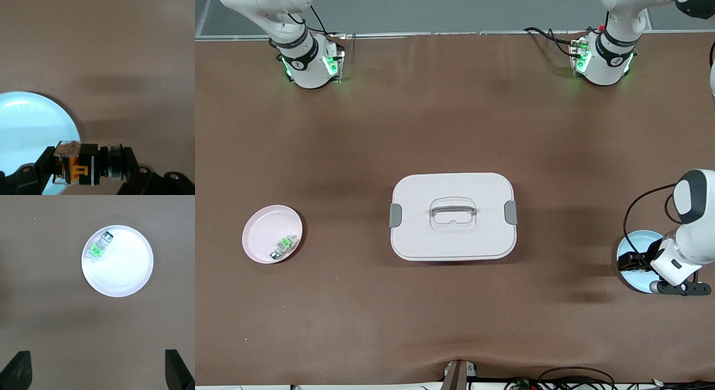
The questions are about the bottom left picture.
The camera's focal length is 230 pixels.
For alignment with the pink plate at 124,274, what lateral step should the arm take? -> Right: 1.7 in.
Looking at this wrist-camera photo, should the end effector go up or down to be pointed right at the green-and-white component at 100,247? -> Up.
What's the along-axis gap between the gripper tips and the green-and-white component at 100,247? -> 16.4 in.
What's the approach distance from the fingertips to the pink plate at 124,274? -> 17.3 in.
